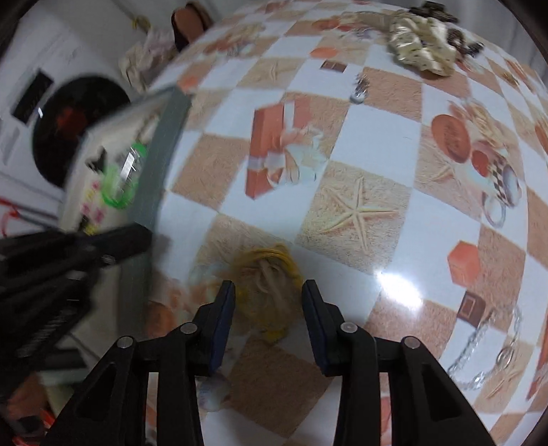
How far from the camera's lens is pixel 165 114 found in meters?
0.179

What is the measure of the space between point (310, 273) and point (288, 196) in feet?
0.181

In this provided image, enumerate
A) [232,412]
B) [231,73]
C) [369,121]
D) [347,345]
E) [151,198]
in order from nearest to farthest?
[347,345], [232,412], [369,121], [151,198], [231,73]

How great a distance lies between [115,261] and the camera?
10.1 cm

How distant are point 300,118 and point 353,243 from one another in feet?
0.367

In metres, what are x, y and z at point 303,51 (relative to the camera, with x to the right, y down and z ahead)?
(0.037, -0.206, 0.202)

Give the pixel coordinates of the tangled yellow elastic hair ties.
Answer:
(270, 270)

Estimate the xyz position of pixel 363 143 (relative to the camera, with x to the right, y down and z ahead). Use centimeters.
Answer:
(6.8, -6.0, 14.8)

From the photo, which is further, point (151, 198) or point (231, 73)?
point (231, 73)

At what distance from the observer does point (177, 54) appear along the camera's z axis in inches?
23.49

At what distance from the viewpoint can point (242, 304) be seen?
0.139 metres

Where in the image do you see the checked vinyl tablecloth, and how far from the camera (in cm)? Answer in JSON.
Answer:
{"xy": [376, 138], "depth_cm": 14.6}

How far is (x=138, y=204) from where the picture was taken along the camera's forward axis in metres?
0.156

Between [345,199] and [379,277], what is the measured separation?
0.055 metres

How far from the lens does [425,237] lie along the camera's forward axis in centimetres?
11.8

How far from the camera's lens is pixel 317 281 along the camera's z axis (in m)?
0.131

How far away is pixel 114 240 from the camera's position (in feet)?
0.340

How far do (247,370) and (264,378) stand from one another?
0.014m

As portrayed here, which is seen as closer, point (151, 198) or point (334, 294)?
point (334, 294)

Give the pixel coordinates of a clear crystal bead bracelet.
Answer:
[483, 341]
